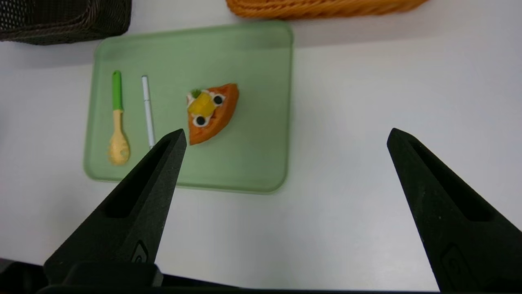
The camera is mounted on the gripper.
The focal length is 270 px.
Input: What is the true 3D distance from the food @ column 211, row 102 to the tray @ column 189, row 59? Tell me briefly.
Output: 5.0 in or so.
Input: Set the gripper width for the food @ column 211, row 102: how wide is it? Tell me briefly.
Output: I'd say 2.6 in.
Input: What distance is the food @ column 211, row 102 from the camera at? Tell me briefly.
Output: About 14.9 in from the camera.
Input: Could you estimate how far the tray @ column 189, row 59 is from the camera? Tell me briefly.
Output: Close to 17.9 in.
